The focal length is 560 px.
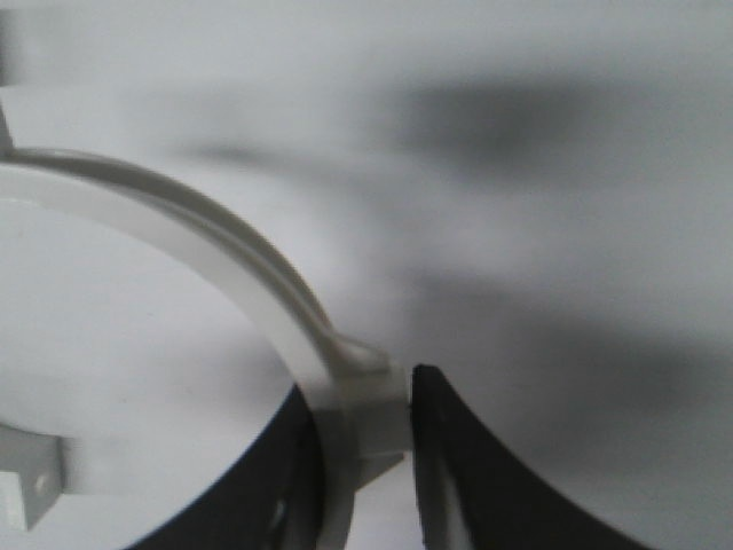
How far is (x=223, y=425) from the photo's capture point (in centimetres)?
18.6

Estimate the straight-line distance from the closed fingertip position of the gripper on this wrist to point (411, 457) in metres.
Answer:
0.03

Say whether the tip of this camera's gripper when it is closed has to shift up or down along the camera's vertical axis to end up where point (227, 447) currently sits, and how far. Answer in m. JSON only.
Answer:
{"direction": "down", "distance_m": 0.029}

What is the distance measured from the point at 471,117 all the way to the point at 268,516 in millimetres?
124

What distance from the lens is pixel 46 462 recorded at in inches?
7.00

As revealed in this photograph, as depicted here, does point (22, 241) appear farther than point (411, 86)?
Yes

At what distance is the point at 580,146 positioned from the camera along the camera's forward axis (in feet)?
0.53

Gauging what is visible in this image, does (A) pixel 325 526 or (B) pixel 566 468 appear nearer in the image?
(A) pixel 325 526

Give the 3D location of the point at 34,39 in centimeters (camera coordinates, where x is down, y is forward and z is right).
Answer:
(-6.3, 16.3, -9.4)

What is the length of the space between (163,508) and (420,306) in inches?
4.37

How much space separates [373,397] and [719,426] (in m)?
0.13

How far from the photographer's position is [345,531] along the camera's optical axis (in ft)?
0.34

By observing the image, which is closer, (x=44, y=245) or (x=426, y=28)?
(x=426, y=28)

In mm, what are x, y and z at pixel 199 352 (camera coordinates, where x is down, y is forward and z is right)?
(29, 184, -53)

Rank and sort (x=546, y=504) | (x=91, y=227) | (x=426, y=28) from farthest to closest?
1. (x=91, y=227)
2. (x=426, y=28)
3. (x=546, y=504)

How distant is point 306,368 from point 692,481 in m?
0.14

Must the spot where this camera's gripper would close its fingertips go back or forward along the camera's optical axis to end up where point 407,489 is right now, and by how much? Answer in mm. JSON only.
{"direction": "back", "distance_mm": 19}

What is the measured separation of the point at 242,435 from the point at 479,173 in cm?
11.3

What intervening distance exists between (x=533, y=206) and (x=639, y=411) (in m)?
0.07

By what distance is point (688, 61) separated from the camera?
15.5cm

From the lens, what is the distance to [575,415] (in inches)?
6.90

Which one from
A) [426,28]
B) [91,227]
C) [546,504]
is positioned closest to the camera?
[546,504]

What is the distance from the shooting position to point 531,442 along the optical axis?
17.8 cm

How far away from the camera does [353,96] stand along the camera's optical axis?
0.527 feet

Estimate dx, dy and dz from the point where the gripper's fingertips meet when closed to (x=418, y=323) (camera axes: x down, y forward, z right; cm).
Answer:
(-1.3, 5.5, 1.4)

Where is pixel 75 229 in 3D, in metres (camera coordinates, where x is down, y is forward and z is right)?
(-0.010, 0.178, -0.090)

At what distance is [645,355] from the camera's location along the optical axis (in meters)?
0.17
